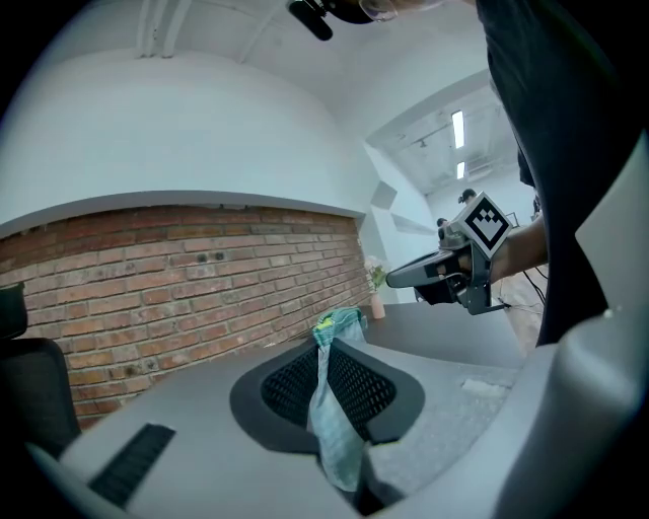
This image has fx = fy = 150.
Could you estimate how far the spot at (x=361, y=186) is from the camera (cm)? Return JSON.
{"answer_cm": 121}
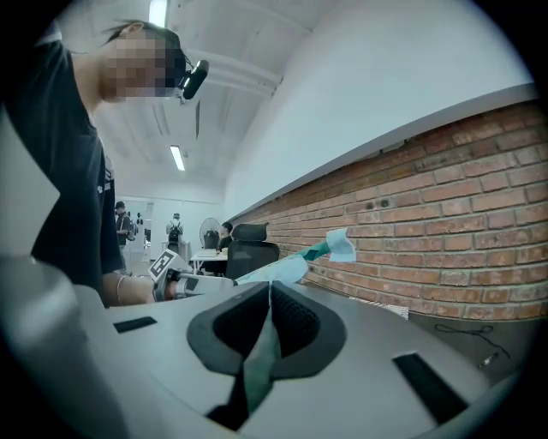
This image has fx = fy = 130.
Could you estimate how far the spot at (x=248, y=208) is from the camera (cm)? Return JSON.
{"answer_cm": 186}
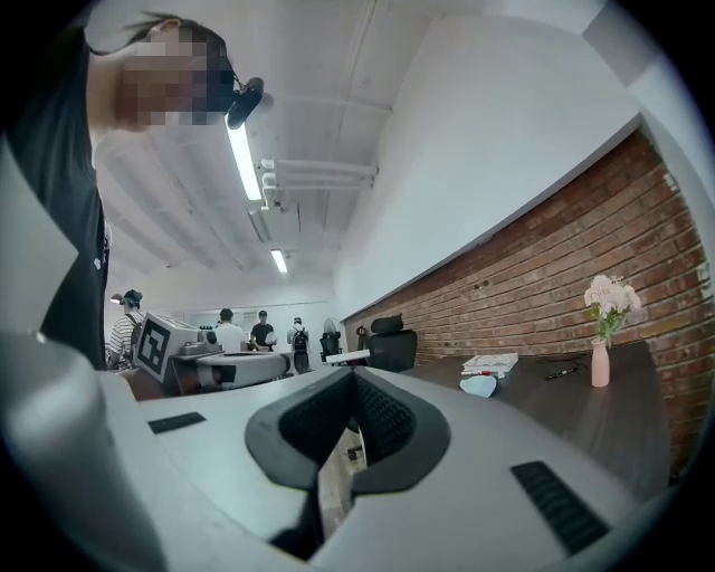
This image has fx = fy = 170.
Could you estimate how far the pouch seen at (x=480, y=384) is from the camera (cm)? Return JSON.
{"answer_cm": 48}
